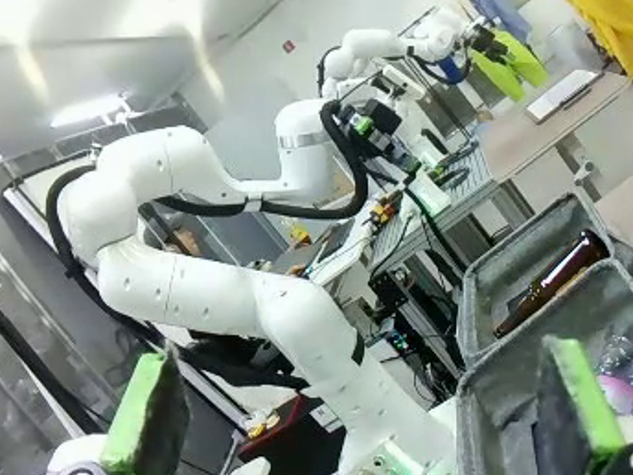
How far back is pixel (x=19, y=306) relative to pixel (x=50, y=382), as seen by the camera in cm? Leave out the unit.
309

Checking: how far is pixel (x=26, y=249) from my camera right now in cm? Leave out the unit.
411

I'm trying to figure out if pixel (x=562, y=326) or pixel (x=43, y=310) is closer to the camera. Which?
pixel (x=562, y=326)

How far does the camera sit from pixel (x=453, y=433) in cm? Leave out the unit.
107

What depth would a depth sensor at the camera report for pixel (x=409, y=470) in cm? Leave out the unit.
100

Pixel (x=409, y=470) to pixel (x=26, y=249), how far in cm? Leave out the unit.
372

